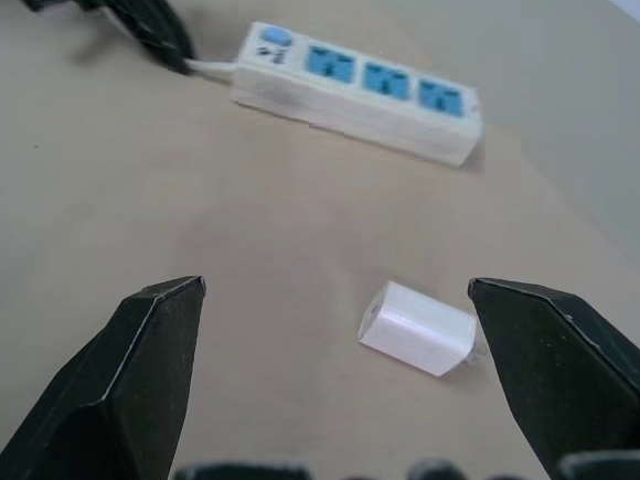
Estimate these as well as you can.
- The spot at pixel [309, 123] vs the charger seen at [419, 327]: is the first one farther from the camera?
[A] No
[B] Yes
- [B]
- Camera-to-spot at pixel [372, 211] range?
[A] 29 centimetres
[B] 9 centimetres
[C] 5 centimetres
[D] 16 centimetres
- [A]
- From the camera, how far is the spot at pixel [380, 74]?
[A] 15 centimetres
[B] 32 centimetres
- [B]
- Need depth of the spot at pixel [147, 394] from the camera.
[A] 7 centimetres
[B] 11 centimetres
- [A]
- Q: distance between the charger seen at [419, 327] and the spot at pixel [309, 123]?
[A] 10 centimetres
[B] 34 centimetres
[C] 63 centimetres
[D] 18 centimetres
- [D]
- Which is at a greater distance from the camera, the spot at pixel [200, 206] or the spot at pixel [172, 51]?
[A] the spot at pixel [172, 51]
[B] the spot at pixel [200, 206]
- [A]
